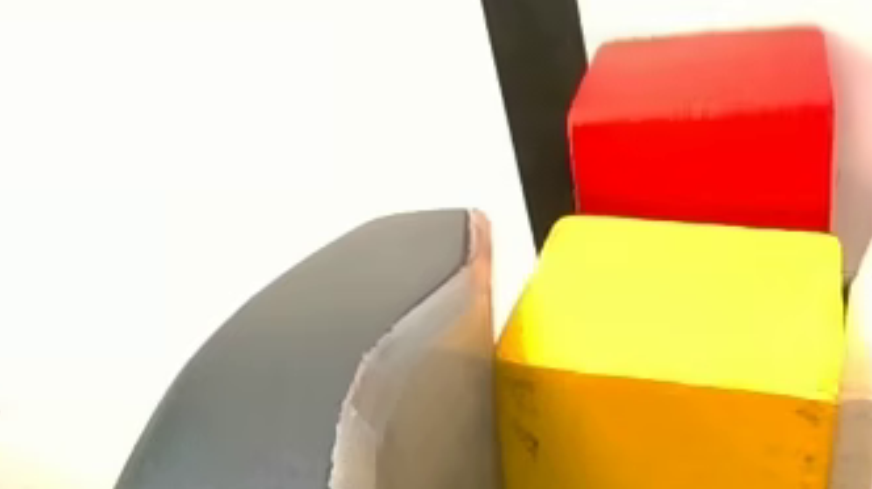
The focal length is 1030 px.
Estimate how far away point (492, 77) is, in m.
0.202
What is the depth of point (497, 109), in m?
0.206
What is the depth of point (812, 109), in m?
0.150
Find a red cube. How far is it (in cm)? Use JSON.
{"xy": [697, 130], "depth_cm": 15.5}
